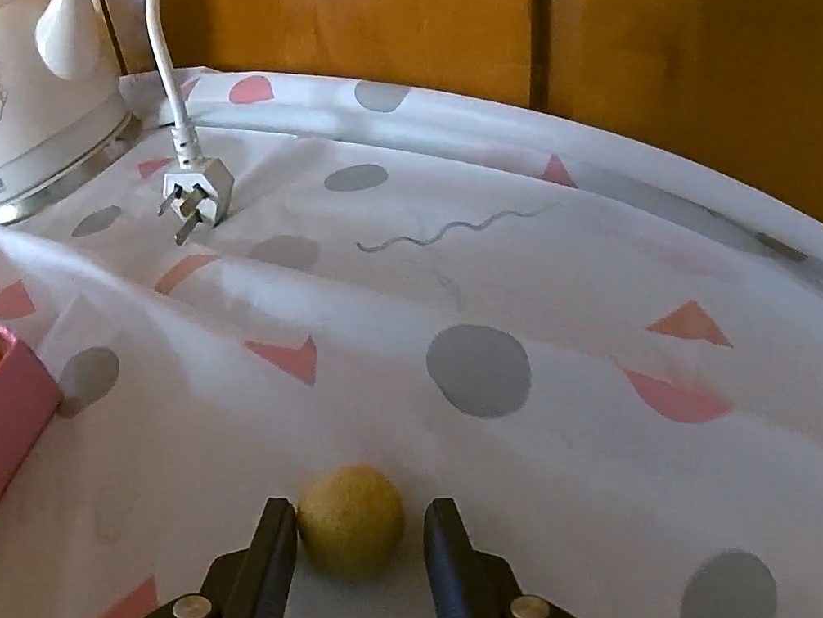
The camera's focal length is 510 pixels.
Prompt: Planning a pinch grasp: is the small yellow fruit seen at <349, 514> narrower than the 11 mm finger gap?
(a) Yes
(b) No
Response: (b) No

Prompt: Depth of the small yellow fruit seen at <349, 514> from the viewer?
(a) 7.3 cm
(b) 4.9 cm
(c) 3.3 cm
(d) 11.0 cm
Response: (d) 11.0 cm

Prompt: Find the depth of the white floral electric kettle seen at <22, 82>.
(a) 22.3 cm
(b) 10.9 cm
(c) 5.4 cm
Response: (a) 22.3 cm

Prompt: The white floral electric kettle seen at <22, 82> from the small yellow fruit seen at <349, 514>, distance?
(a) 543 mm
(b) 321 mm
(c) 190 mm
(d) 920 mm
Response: (b) 321 mm

